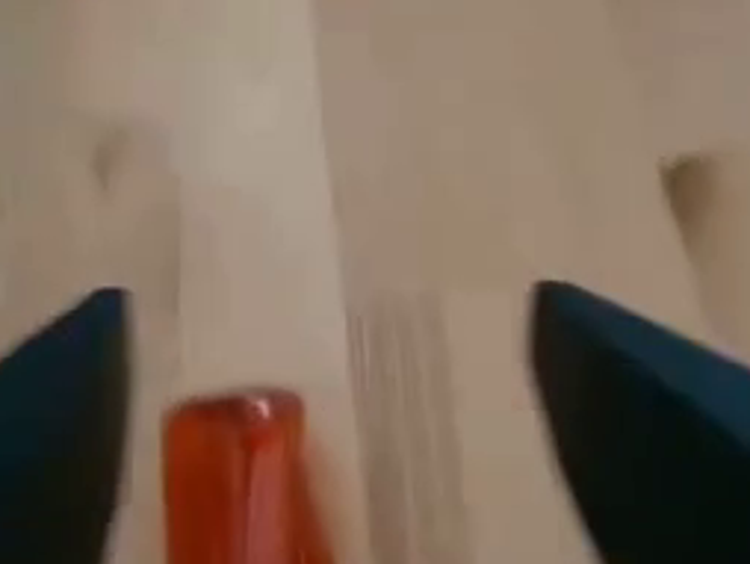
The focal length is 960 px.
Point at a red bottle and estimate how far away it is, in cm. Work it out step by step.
Position in the image: (243, 524)
Opposite edges: (167, 532), (323, 529)
Size in pixels = sqrt((323 - 167)^2 + (532 - 529)^2) = 156 px
Actual size: about 3.7 cm
Distance = focal length * actual size / size in pixels = 960 * 3.7 / 156 = 22.8 cm
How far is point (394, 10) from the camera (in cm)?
31.6
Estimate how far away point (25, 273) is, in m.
0.297
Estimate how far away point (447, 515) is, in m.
0.233
